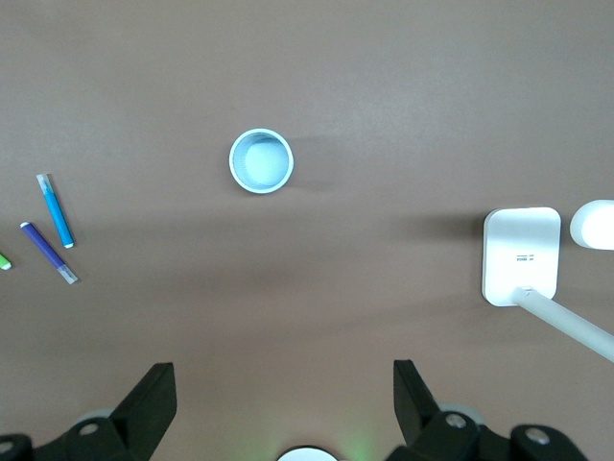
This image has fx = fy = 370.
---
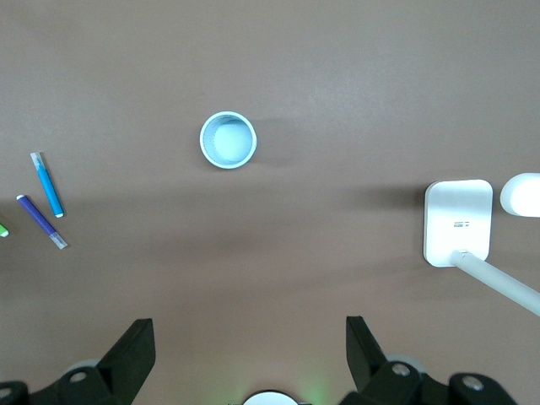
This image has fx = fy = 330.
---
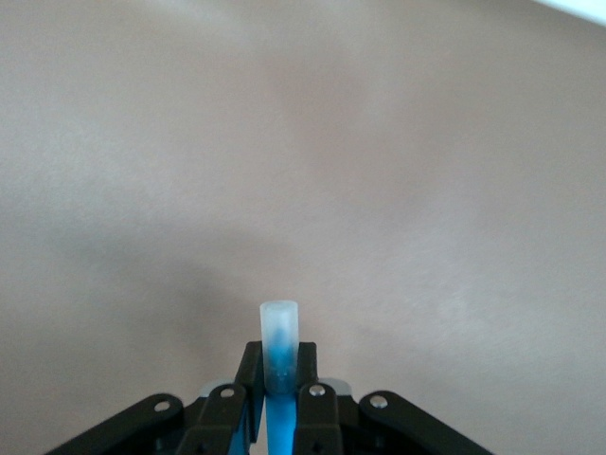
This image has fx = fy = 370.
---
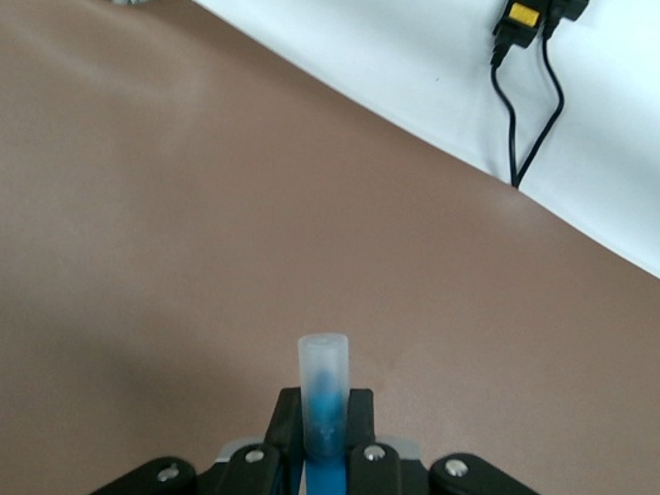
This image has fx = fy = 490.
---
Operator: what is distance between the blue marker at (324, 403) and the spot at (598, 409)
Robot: Approximately 386mm.
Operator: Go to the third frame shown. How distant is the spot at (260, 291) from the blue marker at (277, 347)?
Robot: Approximately 131mm.
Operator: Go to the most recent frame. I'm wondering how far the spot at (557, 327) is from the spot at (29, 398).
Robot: Approximately 454mm.
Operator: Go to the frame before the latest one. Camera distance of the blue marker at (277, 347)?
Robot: Approximately 140mm.
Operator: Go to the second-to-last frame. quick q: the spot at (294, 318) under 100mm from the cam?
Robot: No.
